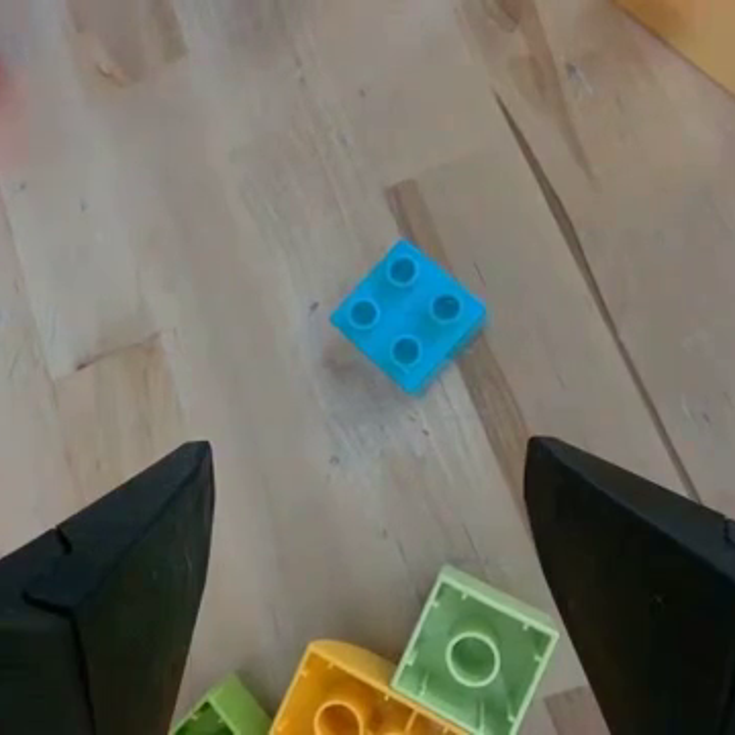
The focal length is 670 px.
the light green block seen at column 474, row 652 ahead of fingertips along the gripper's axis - 3.7 cm.
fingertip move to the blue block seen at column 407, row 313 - 1.3 cm right, 0.4 cm up and 8.2 cm forward.
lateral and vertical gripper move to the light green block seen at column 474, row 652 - 2.9 cm right and 7.3 cm down.
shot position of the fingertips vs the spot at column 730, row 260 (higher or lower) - Lower.
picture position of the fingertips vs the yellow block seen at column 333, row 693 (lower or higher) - Higher.
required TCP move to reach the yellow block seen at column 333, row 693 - 0.7 cm left, 8.8 cm down and 3.8 cm forward.
